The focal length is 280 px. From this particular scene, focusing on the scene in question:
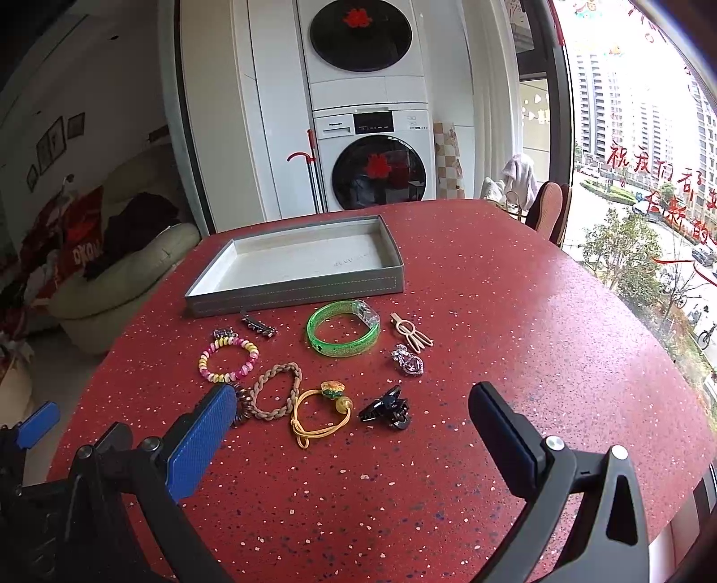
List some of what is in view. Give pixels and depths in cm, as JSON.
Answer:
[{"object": "red speckled desk", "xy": [515, 314], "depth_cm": 27.1}, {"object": "silver jewelled brooch", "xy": [407, 359], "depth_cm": 23.4}, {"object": "beige looped hair clip", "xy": [409, 332], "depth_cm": 26.9}]

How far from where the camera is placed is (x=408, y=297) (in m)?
0.32

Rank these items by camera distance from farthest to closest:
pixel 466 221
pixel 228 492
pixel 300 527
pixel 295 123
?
pixel 295 123
pixel 466 221
pixel 228 492
pixel 300 527

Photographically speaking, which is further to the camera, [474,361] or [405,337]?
[405,337]

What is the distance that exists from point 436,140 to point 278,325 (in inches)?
55.98

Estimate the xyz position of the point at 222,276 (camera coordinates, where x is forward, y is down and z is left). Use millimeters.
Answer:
(436, -50, 220)

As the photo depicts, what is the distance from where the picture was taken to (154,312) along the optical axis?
0.38m

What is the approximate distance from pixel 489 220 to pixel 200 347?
0.57m

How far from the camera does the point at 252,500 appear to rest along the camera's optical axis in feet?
0.49

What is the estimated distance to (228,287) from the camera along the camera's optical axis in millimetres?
400

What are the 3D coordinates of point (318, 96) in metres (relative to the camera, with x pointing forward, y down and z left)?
(1.055, -1.026, 0.159)

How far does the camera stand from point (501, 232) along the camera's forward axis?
0.46 metres

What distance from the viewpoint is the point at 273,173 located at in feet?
4.31

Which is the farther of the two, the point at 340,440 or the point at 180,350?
the point at 180,350

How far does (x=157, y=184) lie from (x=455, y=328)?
5.673 ft

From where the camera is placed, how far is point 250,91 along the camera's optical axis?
0.93 m

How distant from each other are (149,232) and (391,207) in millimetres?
1180

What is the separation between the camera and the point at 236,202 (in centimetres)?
109.6
